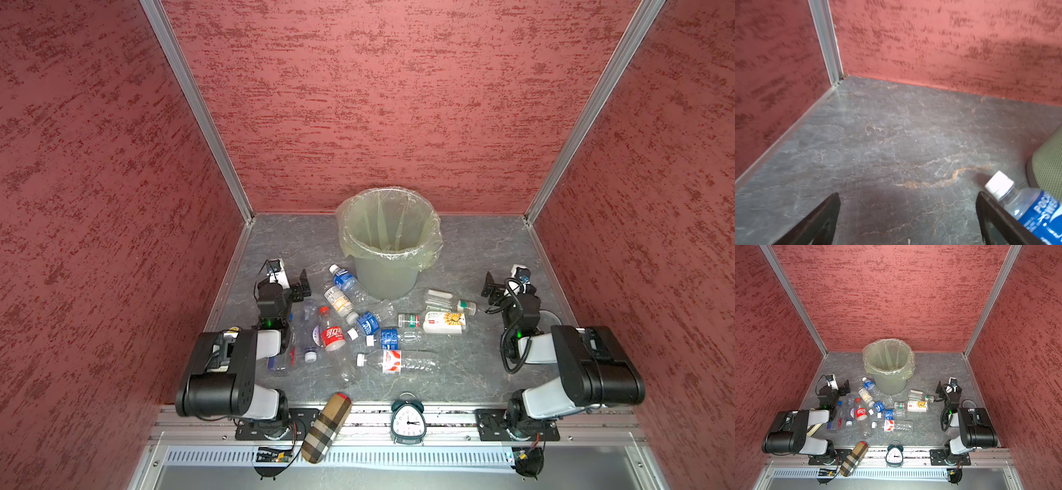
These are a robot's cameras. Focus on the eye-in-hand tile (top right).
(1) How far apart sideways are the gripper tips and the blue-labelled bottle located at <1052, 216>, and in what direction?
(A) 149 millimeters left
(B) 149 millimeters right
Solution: B
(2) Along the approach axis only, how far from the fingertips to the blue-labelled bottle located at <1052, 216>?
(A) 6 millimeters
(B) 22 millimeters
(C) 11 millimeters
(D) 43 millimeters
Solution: B
